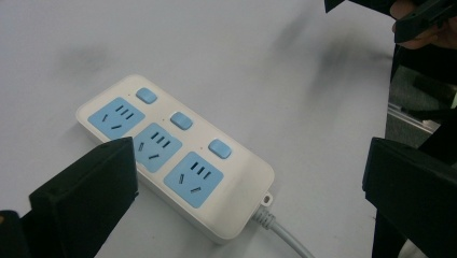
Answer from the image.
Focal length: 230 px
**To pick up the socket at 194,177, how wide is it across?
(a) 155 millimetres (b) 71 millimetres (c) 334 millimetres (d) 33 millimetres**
d

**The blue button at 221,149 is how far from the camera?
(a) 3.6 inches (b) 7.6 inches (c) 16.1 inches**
b

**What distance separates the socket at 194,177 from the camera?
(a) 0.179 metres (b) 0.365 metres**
a

